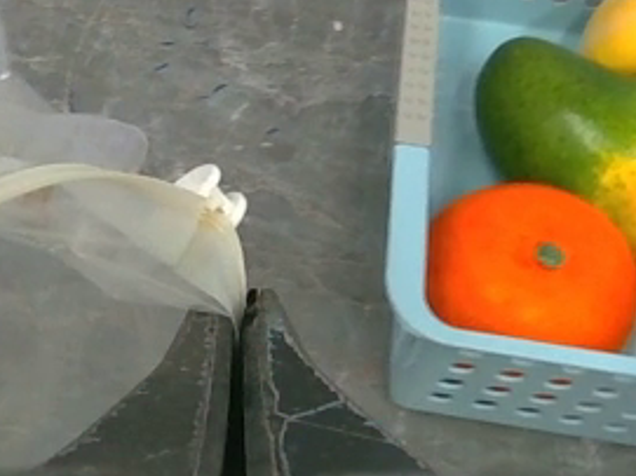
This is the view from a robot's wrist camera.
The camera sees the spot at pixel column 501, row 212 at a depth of 31.0 centimetres.
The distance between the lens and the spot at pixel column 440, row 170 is 37.7 centimetres.
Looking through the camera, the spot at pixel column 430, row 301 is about 30.7 centimetres away.
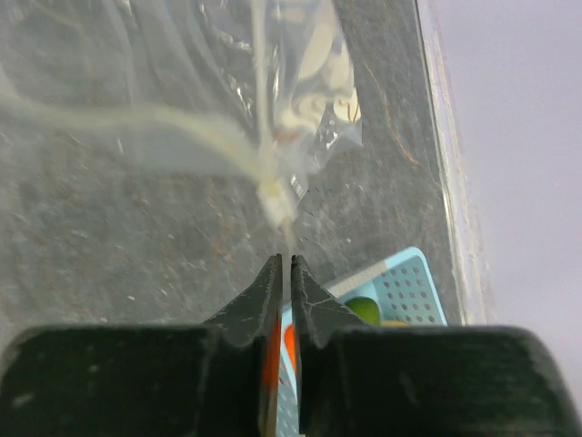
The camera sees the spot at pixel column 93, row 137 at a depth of 30.6 centimetres.
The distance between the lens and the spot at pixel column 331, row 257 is 43.1 centimetres.
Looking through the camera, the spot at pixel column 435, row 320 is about 40.1 centimetres away.
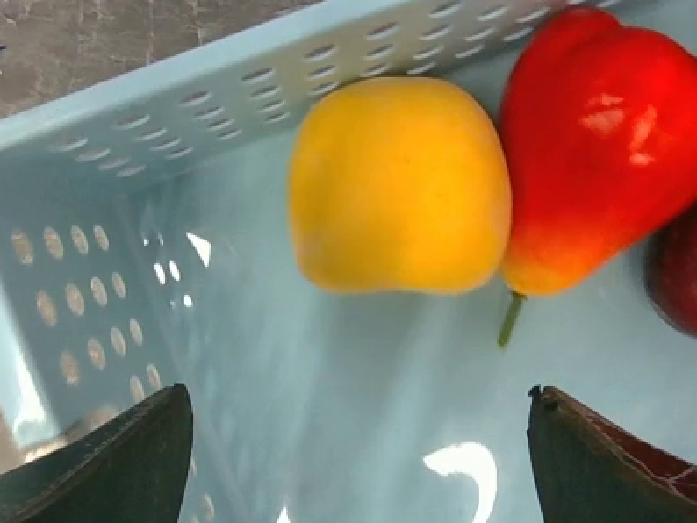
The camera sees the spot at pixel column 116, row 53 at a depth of 22.3 centimetres.
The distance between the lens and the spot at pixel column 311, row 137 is 18.0 centimetres.
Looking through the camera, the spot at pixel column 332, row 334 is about 22.7 centimetres away.
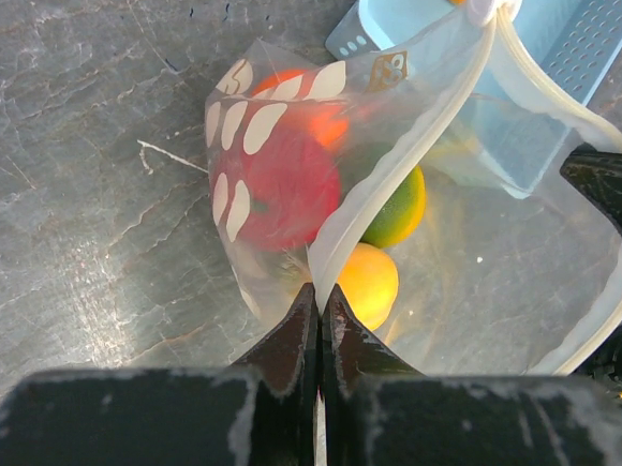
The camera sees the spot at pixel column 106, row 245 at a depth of 30.7 centimetres.
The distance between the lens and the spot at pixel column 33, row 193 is 28.8 centimetres.
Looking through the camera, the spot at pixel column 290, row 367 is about 7.7 centimetres away.
